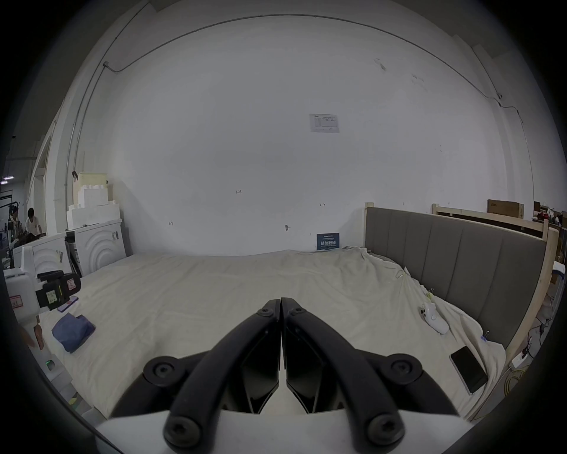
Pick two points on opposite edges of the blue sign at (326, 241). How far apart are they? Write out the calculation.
Actual size ≈ 17.1 cm
Edges: (317, 242), (339, 240)
Size in pixels = √((339 − 317)² + (242 − 240)²) = 22 px
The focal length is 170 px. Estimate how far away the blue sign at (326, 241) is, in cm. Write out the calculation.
Depth = focal length × actual size / size in pixels = 170 × 17.1 / 22 = 132.1 cm
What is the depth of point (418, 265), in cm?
54.2
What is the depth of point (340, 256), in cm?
99.9
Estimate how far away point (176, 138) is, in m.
1.098
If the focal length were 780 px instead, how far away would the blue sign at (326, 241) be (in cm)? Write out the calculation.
Depth = focal length × actual size / size in pixels = 780 × 17.1 / 22 = 606.3 cm
